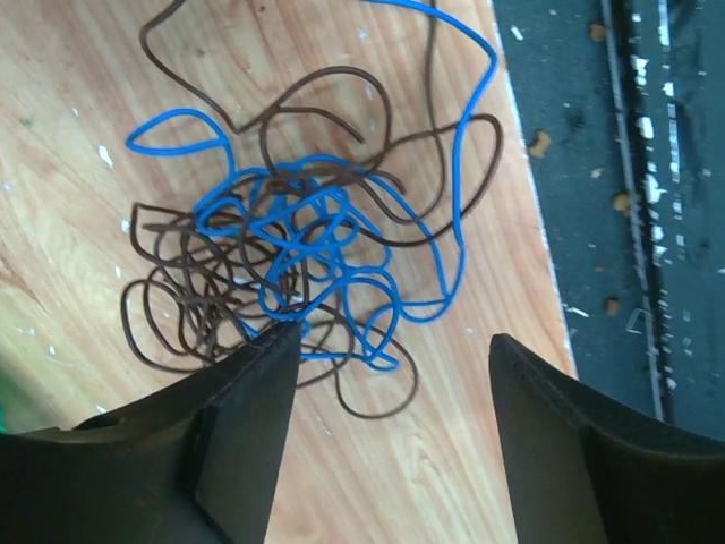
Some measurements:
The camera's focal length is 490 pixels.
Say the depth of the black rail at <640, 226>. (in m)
0.190 m

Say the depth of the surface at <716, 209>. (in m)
0.171 m

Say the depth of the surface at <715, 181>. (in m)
0.166 m

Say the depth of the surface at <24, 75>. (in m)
0.163 m

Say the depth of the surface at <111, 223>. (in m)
0.187 m

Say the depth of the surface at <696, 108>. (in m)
0.156 m

